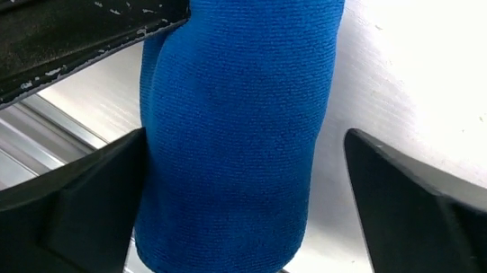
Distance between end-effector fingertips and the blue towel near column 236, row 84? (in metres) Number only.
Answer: 0.043
